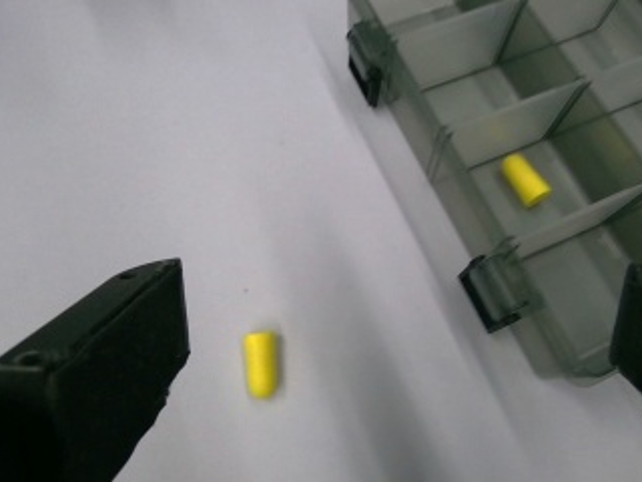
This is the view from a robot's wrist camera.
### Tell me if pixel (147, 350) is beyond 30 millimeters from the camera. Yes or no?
Yes

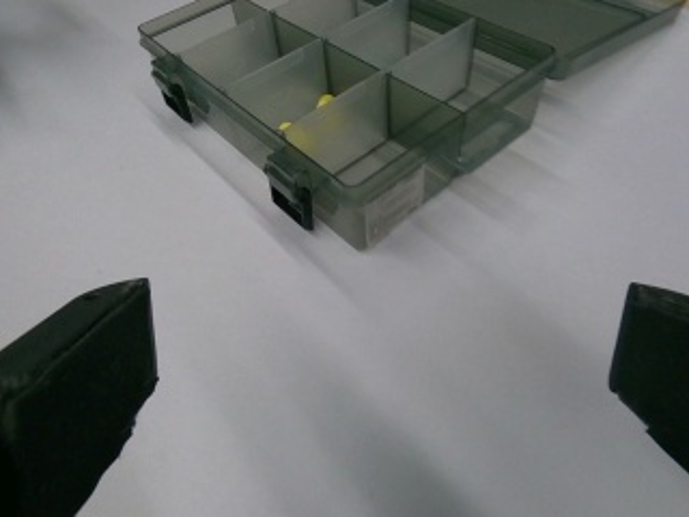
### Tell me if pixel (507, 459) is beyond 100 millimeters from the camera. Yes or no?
Yes

